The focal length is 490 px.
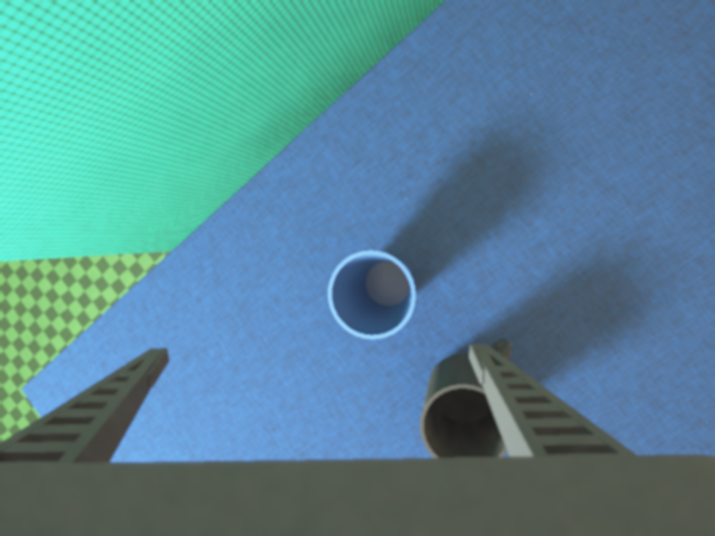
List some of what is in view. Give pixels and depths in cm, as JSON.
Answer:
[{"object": "cup", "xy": [372, 295], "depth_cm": 50.8}, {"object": "mug", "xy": [460, 411], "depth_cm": 49.8}]

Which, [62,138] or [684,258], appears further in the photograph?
[62,138]

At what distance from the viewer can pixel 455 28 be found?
478 millimetres

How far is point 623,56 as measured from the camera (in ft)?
1.475

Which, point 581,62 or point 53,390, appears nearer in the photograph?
point 581,62

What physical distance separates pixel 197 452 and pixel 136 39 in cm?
47.1

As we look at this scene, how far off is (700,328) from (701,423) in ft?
0.292

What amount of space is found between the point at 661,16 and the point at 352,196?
0.323 meters

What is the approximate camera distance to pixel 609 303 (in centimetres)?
46.6

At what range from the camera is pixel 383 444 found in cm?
52.1

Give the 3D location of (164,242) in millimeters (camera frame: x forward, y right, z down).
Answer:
(1089, -428, -57)

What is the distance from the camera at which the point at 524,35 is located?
465 mm

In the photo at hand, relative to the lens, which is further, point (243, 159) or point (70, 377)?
point (243, 159)

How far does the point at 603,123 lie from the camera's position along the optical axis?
0.457 metres

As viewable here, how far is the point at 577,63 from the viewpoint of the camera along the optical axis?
458 mm

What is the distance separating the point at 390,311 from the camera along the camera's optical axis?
47.8 cm

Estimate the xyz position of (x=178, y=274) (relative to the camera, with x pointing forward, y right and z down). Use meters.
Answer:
(0.556, -0.203, 0.007)

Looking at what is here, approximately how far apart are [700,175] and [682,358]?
0.551 feet
